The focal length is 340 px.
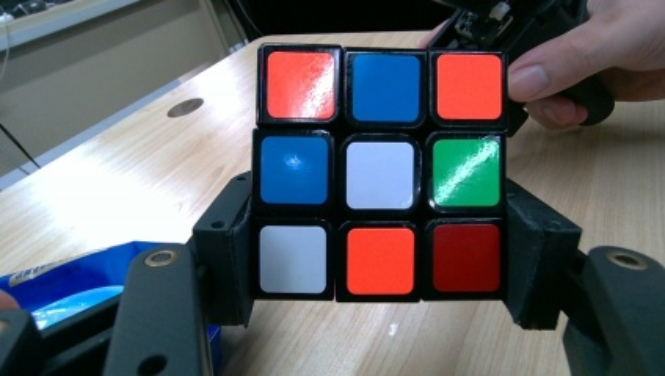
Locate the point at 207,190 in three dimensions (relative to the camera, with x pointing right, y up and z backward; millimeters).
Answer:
(-105, -2, -287)

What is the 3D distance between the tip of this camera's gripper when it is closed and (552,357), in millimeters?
110

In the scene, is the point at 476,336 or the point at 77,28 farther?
the point at 77,28

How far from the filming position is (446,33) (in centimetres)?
22.2

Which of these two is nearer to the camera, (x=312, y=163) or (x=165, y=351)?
(x=165, y=351)

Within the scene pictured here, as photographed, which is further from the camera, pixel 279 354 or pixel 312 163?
pixel 279 354

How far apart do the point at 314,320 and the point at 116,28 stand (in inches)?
64.52

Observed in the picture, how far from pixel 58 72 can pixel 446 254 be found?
1614 mm

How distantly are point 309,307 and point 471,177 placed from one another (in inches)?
5.13

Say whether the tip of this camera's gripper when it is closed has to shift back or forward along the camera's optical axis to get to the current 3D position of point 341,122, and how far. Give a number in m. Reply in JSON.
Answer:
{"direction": "back", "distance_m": 0.031}

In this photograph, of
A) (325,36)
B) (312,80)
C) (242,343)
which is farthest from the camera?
(325,36)

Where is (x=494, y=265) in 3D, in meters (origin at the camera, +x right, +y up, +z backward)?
(0.037, -0.018, -0.077)

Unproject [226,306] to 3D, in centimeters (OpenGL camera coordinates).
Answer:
(-2.3, -2.5, -7.3)

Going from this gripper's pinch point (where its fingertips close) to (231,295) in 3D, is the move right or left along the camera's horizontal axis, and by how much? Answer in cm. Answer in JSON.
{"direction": "left", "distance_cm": 3.1}

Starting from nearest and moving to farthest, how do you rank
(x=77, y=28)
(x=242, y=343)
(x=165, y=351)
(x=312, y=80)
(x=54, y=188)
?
(x=165, y=351) < (x=312, y=80) < (x=242, y=343) < (x=54, y=188) < (x=77, y=28)

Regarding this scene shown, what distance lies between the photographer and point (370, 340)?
0.162m

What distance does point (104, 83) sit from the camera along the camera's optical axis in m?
1.371

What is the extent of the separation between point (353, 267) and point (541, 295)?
3.9 cm

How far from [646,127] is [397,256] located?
0.848ft

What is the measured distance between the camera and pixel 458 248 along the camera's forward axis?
77 mm

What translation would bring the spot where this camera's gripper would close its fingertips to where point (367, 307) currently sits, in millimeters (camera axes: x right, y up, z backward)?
(8, -60, -63)

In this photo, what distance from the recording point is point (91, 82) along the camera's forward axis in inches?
52.45

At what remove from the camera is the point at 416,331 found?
0.526 ft

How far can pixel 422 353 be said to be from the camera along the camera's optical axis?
15.2 cm

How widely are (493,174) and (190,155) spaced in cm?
31.8

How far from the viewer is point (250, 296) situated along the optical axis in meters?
0.079

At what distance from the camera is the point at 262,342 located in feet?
0.567
